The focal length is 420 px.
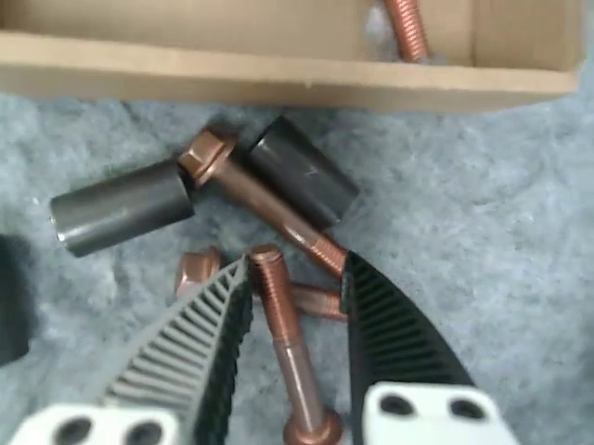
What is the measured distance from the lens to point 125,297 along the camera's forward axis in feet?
0.410

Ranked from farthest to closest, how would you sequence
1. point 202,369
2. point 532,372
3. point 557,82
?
point 532,372 → point 557,82 → point 202,369

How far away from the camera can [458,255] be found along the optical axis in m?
0.145

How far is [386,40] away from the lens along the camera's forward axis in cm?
13.9

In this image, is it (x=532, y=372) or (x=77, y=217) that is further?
(x=532, y=372)

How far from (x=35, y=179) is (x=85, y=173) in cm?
1.4

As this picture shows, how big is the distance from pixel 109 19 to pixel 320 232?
0.089m

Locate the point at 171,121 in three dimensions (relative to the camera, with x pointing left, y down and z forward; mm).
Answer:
(38, -32, 129)

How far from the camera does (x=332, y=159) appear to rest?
0.448ft

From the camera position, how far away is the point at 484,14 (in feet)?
0.474

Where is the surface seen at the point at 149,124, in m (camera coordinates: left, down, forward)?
(0.044, -0.030, 0.128)

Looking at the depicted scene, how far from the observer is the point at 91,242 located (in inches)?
4.41

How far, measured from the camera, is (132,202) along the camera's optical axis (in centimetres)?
11.2

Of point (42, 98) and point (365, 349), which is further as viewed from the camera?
point (42, 98)

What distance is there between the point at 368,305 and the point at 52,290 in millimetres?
90

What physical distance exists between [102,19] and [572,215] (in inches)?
6.70

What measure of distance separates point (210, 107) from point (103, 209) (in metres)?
0.045

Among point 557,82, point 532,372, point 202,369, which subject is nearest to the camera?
point 202,369

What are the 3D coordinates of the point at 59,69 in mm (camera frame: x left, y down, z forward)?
(49, -32, 87)

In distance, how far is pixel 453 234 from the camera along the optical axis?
14.4 centimetres

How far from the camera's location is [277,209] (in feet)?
0.415

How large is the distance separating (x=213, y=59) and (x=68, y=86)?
0.141ft
